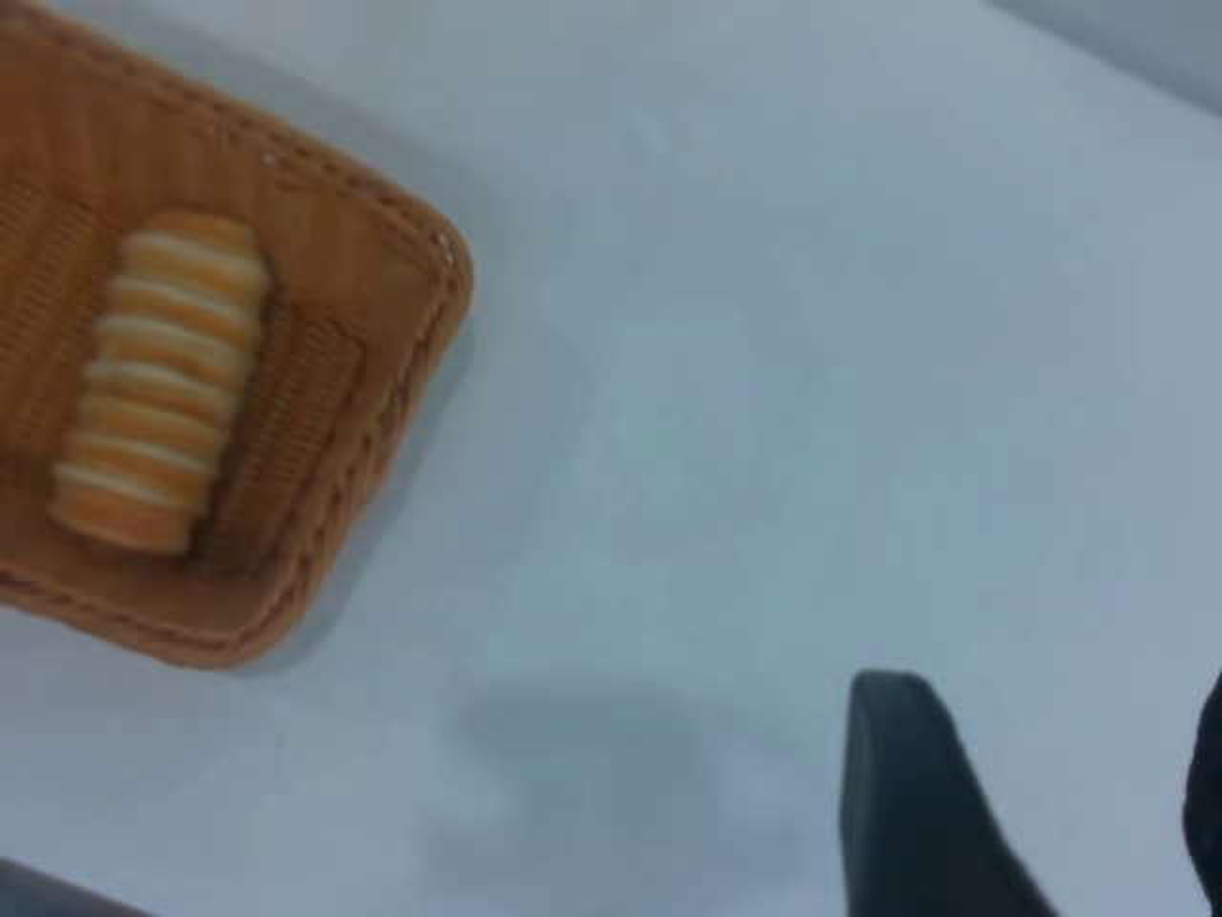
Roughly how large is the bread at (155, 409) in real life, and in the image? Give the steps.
Physical size ~ 14.3 cm
Edges: (117, 545), (211, 218)
Size in pixels = sqrt((211 - 117)**2 + (545 - 218)**2) = 340 px
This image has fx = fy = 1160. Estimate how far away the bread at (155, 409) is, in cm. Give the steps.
Depth = focal length * physical size / size in pixels = 1160 * 14.3 / 340 = 48.8 cm
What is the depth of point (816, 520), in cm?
56.9
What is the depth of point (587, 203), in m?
0.58
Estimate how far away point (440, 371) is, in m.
0.55
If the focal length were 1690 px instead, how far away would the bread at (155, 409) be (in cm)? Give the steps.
Depth = focal length * physical size / size in pixels = 1690 * 14.3 / 340 = 71.1 cm
